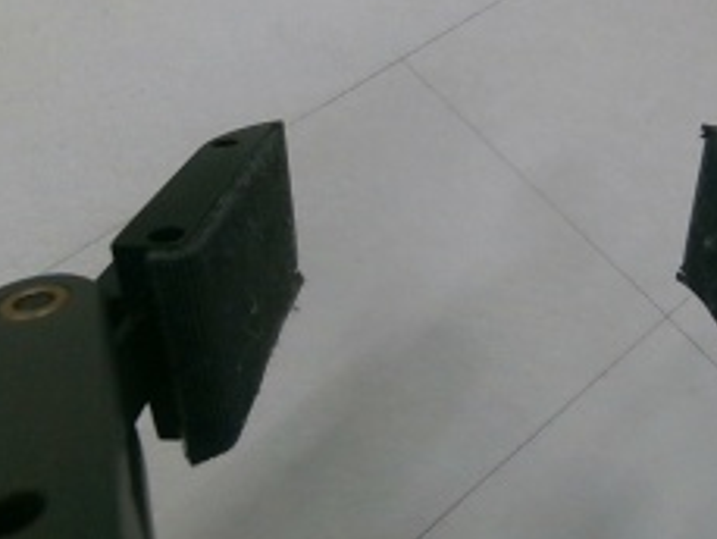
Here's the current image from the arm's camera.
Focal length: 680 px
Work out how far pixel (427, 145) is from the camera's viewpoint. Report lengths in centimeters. 16.2 cm.
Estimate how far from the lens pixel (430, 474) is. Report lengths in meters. 0.129 m.
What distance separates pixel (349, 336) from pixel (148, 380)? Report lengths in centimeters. 6.2 cm.
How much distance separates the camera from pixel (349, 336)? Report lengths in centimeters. 14.3 cm.
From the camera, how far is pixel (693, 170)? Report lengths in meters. 0.152 m.
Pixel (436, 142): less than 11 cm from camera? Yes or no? No.
